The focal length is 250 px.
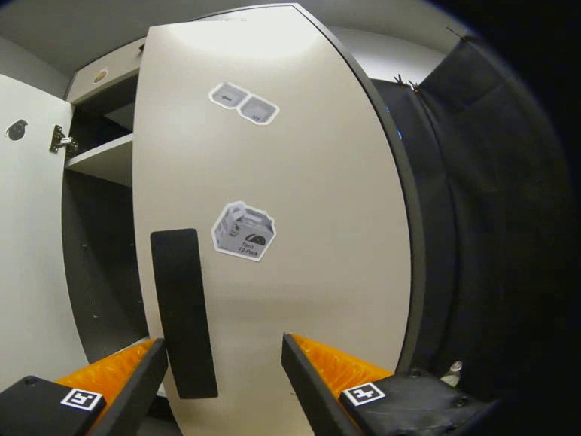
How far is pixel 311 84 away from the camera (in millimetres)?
187

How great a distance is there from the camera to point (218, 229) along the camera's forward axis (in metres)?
0.147

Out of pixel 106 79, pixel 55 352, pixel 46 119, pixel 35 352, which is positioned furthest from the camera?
pixel 106 79

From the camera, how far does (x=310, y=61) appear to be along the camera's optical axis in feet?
0.639

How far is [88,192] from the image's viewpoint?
354 millimetres

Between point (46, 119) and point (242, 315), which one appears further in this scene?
point (46, 119)

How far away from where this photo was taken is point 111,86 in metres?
0.307

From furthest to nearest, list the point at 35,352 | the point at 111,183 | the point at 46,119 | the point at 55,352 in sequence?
the point at 111,183 → the point at 46,119 → the point at 55,352 → the point at 35,352

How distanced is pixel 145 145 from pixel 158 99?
0.174ft

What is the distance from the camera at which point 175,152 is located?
5.83 inches

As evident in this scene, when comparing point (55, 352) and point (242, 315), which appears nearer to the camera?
point (242, 315)

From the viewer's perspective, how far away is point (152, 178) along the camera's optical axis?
14.2 cm

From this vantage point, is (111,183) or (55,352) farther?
(111,183)

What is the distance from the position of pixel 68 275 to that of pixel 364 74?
0.548 meters

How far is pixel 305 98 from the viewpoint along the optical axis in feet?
0.597

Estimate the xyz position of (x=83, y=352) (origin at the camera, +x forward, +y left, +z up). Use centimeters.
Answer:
(22.9, 33.3, -26.7)

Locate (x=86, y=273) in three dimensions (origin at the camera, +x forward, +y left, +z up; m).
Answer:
(0.309, 0.367, -0.116)

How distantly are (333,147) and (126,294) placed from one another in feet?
1.722

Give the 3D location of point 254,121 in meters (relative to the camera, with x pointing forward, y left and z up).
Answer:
(0.165, 0.022, 0.082)

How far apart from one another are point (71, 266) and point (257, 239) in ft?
1.236

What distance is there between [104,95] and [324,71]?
43.9 cm

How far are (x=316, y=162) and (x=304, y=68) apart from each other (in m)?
0.117

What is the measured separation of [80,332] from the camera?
0.249m
